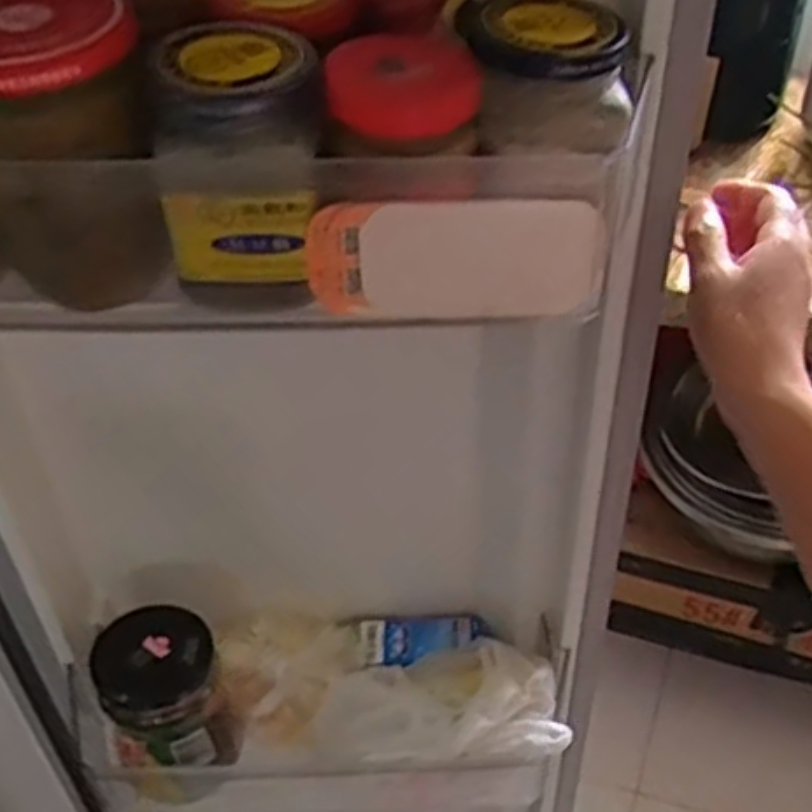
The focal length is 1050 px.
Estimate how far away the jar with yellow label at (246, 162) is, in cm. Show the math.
Edges: (235, 21), (235, 292)
Physical size ≈ 11.8 cm
Size in pixels = 292 - 21 = 271 px
Distance from the camera = focal length · physical size / size in pixels = 1050 · 11.8 / 271 = 45.7 cm
